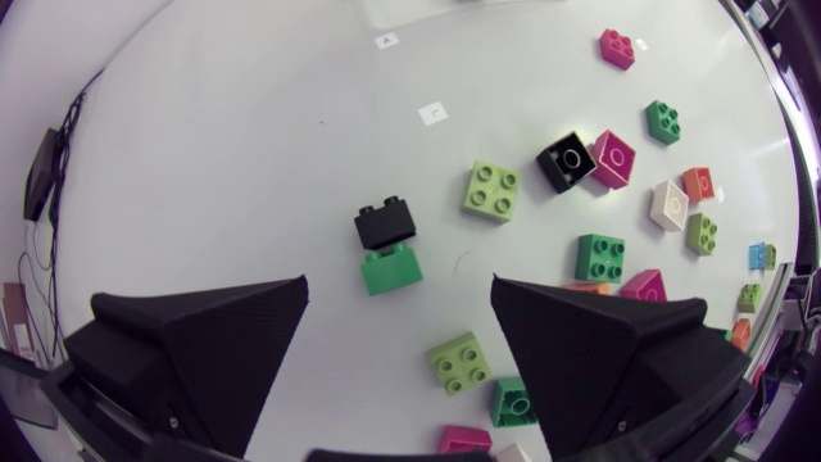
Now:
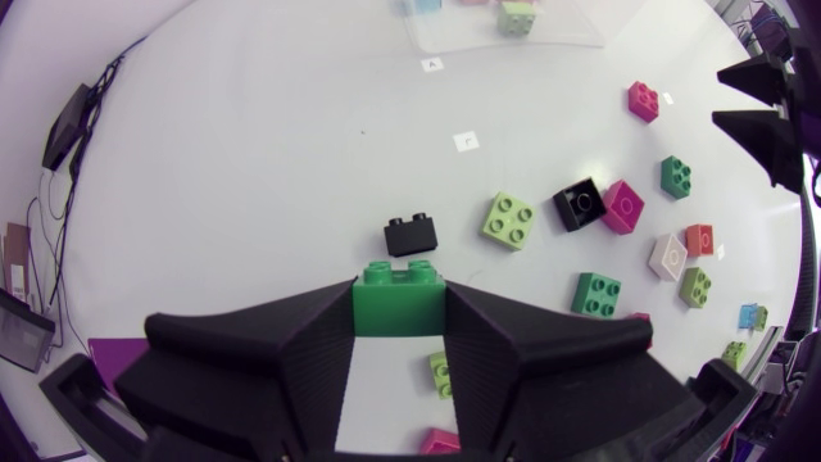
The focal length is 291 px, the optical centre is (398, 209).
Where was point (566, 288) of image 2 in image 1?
[565, 254]
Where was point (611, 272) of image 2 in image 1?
[611, 231]
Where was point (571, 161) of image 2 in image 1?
[549, 118]
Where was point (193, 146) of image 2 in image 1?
[157, 169]
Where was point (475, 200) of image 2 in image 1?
[451, 174]
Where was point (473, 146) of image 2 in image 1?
[442, 118]
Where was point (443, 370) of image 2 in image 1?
[448, 364]
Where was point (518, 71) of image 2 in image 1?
[479, 34]
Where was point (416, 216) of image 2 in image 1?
[387, 200]
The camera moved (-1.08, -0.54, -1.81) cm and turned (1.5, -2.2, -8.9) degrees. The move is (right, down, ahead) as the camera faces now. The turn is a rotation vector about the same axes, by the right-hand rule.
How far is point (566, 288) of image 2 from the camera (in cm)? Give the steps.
In image 1: (565, 254)
Lens distortion: too large to triangulate
Depth by eye ≈ 19.3 cm
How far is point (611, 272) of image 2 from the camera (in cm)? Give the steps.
In image 1: (611, 231)
Lens distortion: too large to triangulate
Depth by eye ≈ 19.0 cm
